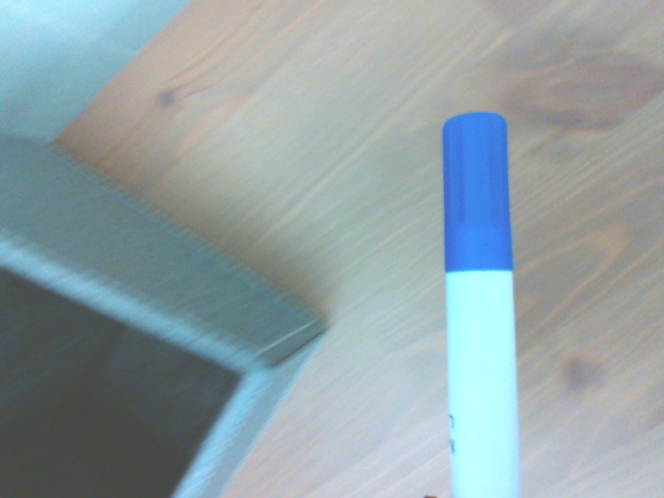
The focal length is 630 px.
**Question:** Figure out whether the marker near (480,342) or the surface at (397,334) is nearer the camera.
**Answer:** The marker near (480,342).

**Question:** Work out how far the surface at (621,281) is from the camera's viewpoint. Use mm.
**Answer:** 205 millimetres.

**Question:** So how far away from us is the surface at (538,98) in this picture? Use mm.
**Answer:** 205 millimetres.

